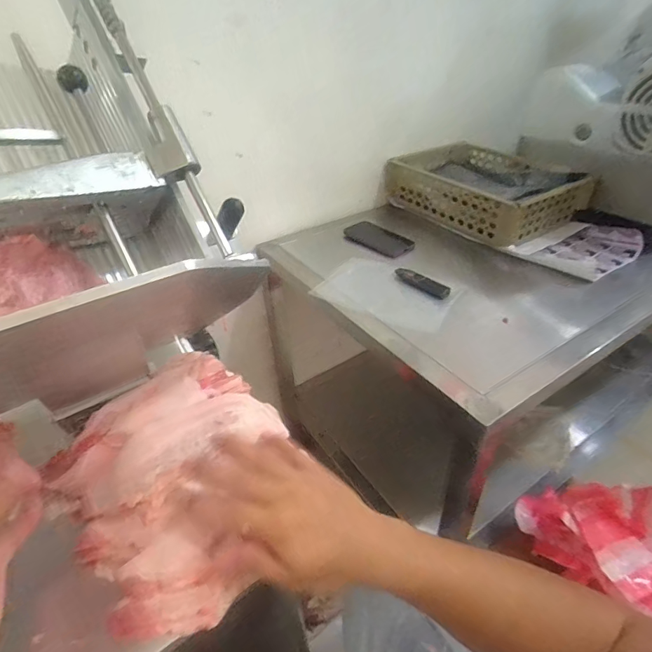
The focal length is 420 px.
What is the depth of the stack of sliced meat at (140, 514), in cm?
41.7
